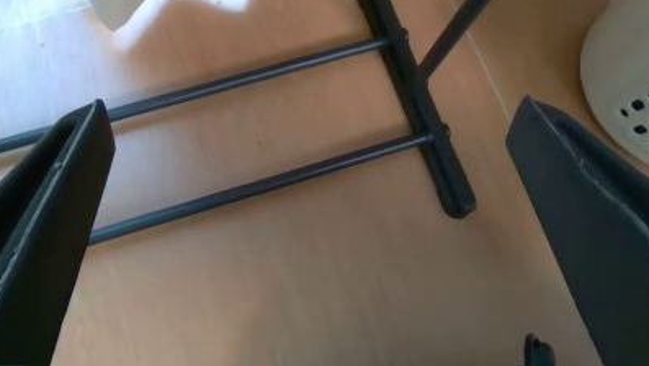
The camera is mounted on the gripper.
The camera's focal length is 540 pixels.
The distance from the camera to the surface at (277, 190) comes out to 0.78 m.
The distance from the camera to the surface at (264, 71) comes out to 0.81 m.
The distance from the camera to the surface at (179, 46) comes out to 0.81 m.
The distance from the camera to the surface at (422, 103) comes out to 0.81 m.
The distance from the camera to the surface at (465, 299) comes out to 0.78 m.
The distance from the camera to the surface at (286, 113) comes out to 0.81 m.
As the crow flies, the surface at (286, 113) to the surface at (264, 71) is 0.07 m.
